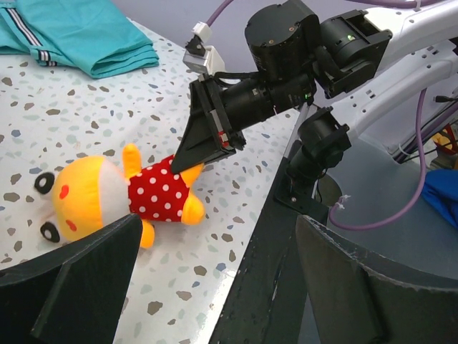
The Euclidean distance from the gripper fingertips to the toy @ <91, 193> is 22 centimeters.
